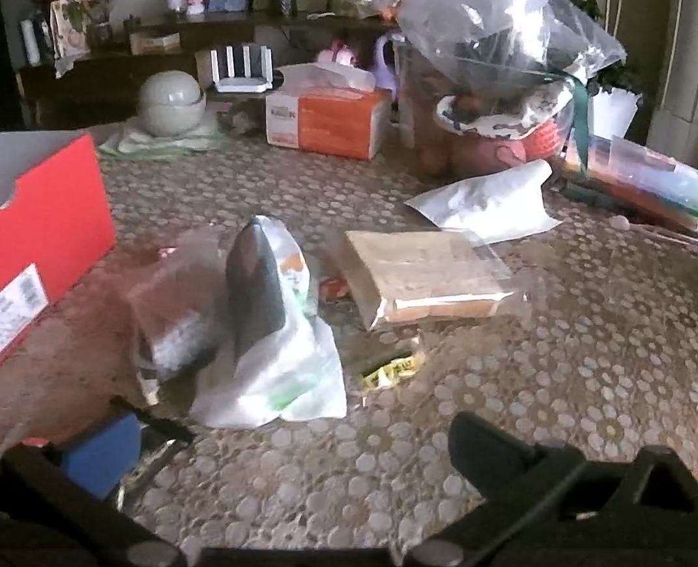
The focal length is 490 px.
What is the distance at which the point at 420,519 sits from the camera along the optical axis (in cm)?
22.1

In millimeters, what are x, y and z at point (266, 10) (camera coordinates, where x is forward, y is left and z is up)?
(1767, 315, 1136)

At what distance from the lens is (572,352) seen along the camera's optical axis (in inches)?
12.53

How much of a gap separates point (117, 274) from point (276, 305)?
204 mm

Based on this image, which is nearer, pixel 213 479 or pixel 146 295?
pixel 213 479

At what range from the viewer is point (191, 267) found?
29.9cm

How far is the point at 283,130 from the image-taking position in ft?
1.793

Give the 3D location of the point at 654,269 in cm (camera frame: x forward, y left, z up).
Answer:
(40.7, -30.0, 1.6)

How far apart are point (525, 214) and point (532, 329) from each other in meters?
0.148

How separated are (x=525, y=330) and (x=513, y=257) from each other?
0.094 meters

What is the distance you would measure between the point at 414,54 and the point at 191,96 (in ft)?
0.910

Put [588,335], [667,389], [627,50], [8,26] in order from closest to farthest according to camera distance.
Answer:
1. [667,389]
2. [588,335]
3. [627,50]
4. [8,26]

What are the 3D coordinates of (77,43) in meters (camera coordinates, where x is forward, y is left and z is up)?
(1.948, 1.321, 1.228)

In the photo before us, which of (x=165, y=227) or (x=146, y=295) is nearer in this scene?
(x=146, y=295)

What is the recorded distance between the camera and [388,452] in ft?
0.825

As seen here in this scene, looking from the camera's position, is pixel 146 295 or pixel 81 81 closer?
pixel 146 295

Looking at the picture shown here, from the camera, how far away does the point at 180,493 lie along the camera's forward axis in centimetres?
22.3

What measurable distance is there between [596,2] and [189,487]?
1.838 meters

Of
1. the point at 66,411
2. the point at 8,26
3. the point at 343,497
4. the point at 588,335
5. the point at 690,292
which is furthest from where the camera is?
the point at 8,26

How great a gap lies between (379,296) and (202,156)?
13.99 inches

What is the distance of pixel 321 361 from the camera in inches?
9.30

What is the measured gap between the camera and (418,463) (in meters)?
0.247

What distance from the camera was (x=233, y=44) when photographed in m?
1.783
